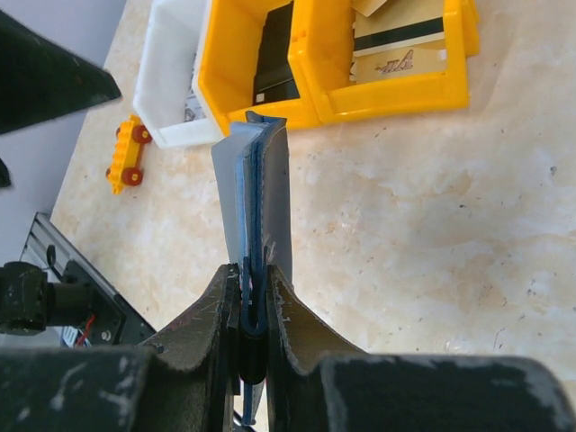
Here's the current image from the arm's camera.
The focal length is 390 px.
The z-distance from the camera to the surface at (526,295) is 27cm.
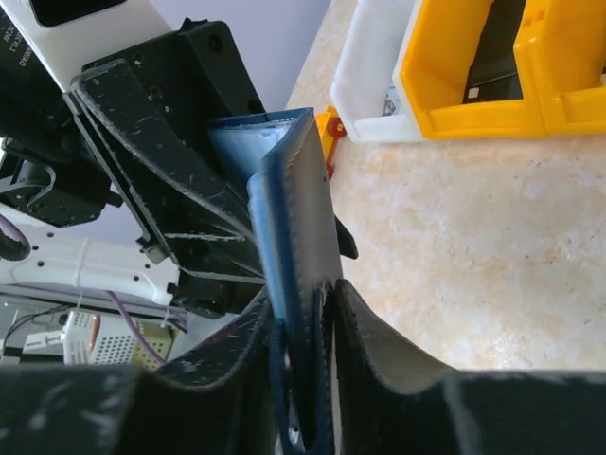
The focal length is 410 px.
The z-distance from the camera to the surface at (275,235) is 9cm.
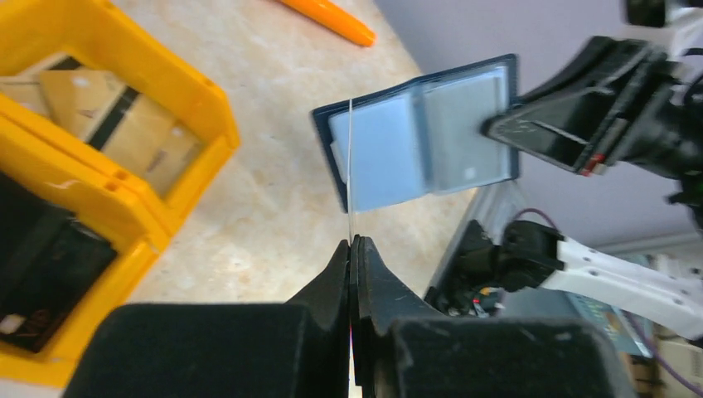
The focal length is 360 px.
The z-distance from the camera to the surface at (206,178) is 33cm.
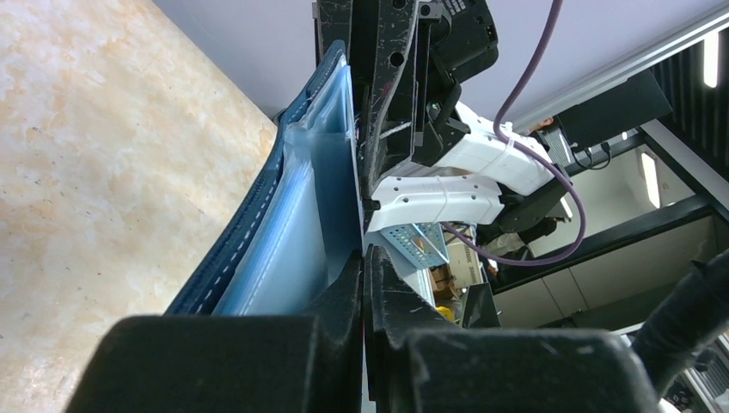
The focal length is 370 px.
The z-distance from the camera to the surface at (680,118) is 393cm.
